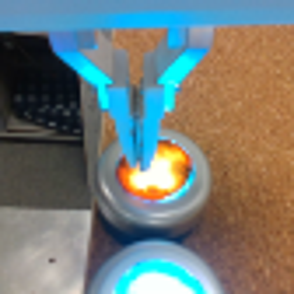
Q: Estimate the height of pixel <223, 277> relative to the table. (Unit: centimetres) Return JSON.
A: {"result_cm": 0.0}
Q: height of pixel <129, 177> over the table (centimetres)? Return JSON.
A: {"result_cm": 4.1}
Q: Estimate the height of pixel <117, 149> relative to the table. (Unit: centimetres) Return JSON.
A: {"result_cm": 3.9}
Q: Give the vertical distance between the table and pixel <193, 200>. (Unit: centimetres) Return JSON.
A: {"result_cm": 3.7}
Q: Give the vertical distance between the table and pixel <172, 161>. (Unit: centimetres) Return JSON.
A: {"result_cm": 4.4}
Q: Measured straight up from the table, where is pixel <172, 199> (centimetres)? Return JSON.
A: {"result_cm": 3.9}
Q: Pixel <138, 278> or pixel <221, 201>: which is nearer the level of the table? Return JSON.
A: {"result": "pixel <221, 201>"}
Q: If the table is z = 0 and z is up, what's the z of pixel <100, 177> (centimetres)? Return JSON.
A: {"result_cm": 3.5}
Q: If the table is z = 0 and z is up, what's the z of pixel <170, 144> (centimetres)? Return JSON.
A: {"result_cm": 4.2}
